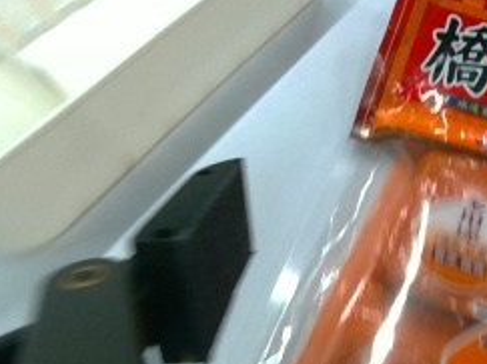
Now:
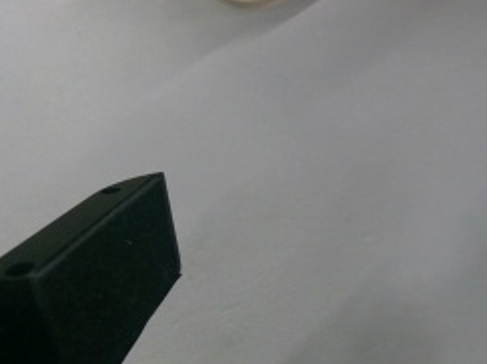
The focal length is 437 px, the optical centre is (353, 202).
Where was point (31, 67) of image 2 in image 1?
out of view
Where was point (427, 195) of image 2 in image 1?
out of view
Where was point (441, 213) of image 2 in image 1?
out of view
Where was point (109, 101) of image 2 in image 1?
out of view
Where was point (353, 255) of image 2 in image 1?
out of view
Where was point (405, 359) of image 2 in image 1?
out of view
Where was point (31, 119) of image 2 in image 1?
out of view
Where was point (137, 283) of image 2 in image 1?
on the gripper
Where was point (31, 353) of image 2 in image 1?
on the gripper
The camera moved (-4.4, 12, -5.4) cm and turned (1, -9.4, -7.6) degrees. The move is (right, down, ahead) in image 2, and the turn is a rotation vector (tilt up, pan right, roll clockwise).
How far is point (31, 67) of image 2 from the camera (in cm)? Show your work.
Same point in image 1: out of view, so can't triangulate
Depth ≈ 24.4 cm
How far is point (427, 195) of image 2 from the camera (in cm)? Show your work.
Same point in image 1: out of view, so can't triangulate
Depth ≈ 16.8 cm
